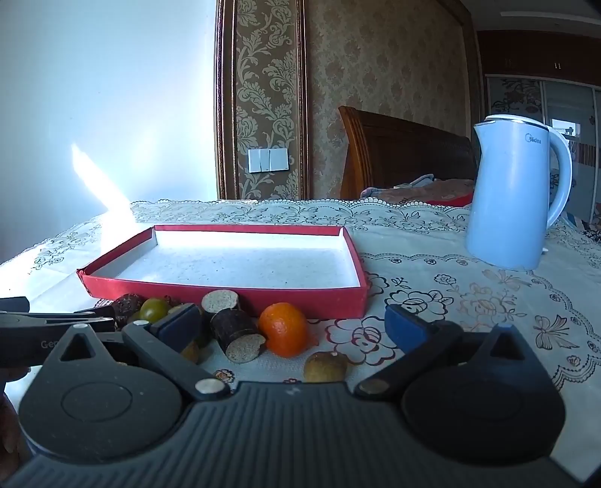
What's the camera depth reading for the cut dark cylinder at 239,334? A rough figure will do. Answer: 19 centimeters
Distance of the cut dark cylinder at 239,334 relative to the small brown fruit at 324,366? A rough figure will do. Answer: 6 centimeters
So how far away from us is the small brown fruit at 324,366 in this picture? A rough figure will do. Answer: 17 centimeters
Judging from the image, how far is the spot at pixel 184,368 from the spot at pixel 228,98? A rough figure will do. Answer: 101 centimeters
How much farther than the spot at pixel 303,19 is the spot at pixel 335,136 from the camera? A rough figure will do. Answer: 33 centimeters
